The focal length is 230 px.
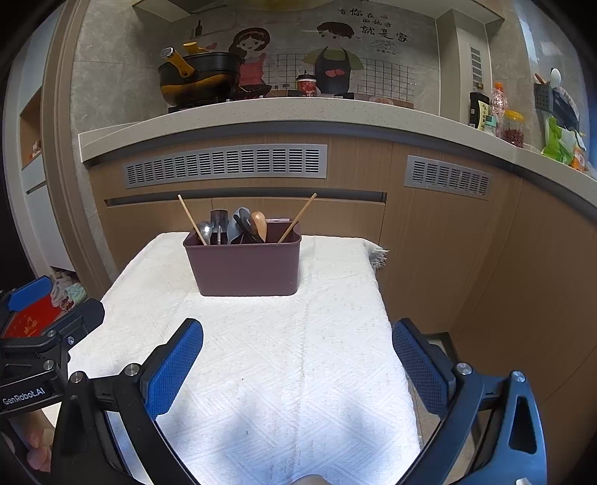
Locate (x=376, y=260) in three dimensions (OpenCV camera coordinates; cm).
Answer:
(21.7, 2.1, 60.2)

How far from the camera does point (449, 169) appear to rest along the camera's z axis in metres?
0.461

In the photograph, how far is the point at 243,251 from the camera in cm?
33.8

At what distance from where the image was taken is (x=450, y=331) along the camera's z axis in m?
0.753

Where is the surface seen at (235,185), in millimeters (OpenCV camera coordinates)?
(-152, -166, 535)

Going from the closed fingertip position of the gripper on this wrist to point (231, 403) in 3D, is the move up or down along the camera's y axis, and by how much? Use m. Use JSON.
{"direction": "down", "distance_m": 0.142}

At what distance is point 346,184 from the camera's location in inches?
20.25

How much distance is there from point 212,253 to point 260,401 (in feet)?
0.734

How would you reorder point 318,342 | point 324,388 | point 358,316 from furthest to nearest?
point 358,316 > point 318,342 > point 324,388

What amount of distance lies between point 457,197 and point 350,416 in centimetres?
57.4

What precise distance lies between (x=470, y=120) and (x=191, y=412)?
1.176 m

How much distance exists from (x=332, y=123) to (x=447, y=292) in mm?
644

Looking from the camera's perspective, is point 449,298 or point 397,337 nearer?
point 397,337

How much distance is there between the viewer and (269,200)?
55.2 centimetres

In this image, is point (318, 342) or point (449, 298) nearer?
point (318, 342)

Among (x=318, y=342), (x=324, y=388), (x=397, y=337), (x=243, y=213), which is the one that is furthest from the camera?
(x=243, y=213)

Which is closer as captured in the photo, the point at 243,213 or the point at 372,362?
the point at 372,362

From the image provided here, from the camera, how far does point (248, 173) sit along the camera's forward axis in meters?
0.517

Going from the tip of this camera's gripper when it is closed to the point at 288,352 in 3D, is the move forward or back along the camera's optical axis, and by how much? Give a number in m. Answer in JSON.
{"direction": "forward", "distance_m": 0.164}

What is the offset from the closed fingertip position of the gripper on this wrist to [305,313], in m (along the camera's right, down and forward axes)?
(0.012, 0.059, 0.228)

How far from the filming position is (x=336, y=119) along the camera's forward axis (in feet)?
1.369

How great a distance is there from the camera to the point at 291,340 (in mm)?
312

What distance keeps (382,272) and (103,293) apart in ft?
3.260

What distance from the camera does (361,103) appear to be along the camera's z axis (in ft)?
1.285

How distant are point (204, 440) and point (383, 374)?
0.236 m

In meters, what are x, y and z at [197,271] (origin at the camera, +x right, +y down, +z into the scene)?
(-0.164, 0.029, 0.355)

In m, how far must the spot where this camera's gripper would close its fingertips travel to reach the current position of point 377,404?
0.196
